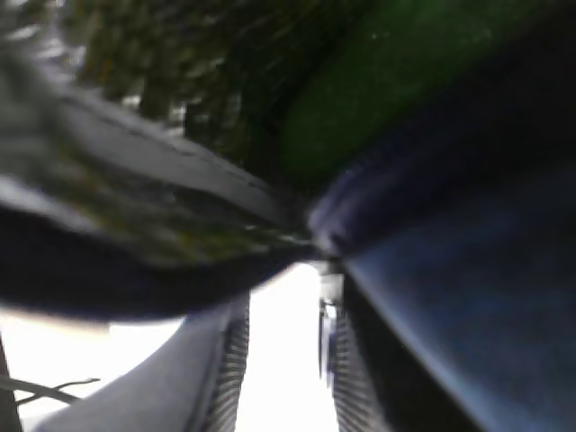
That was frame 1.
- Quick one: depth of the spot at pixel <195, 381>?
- 6.8 cm
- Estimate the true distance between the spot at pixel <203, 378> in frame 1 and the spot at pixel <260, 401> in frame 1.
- 13.2 cm
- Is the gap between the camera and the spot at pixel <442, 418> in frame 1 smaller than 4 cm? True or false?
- False
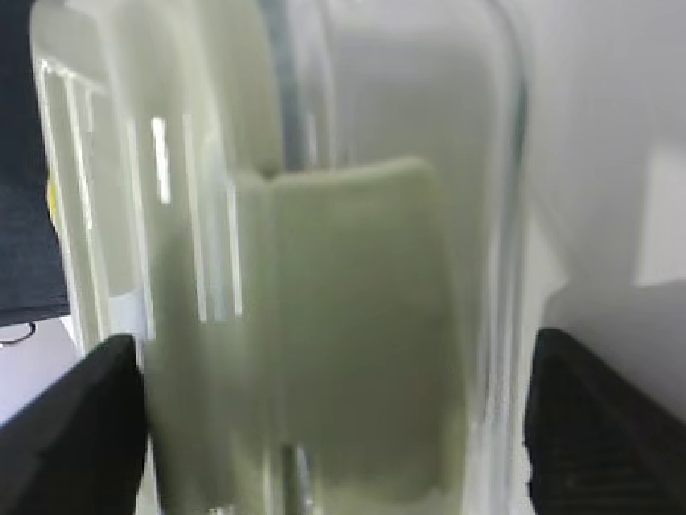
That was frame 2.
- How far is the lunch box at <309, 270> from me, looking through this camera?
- 8.3 cm
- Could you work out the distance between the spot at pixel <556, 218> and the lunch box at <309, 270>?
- 5.5 cm
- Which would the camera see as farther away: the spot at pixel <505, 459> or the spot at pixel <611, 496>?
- The spot at pixel <505, 459>
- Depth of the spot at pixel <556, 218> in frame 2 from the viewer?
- 12.1 cm
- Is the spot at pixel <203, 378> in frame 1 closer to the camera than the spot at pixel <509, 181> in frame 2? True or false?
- True
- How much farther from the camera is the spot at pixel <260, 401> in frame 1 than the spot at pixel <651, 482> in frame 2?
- 10.8 cm
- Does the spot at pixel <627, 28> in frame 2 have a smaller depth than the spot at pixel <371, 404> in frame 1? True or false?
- False
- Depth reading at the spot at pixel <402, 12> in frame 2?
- 14.0 cm
